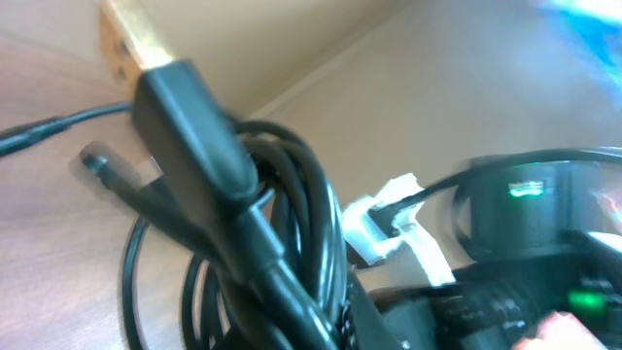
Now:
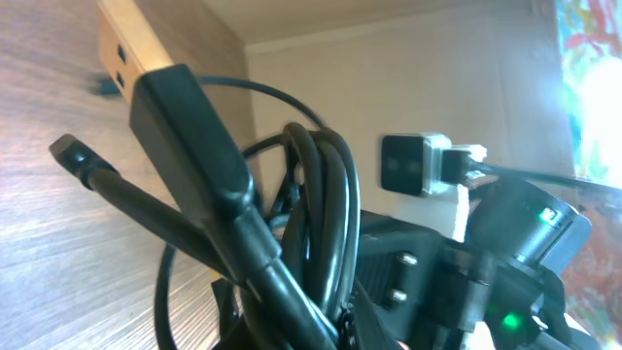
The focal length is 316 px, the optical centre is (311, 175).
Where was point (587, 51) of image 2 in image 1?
out of view
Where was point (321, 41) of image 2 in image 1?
[310, 83]
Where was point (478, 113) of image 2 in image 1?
[485, 81]
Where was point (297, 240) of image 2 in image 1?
moved
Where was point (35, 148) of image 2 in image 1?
[98, 281]
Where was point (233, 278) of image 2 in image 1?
on the gripper
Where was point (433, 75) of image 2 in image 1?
[425, 66]
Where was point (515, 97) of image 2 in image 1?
[516, 50]
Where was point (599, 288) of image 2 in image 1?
out of view
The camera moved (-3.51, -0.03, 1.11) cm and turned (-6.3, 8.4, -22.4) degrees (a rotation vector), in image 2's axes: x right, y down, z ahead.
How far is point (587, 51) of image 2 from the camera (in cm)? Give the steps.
Match in image 1: out of view, so can't triangulate
Estimated depth ≈ 203.1 cm
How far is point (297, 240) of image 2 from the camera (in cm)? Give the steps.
Match in image 1: it moved, so can't triangulate
Estimated depth ≈ 8.5 cm
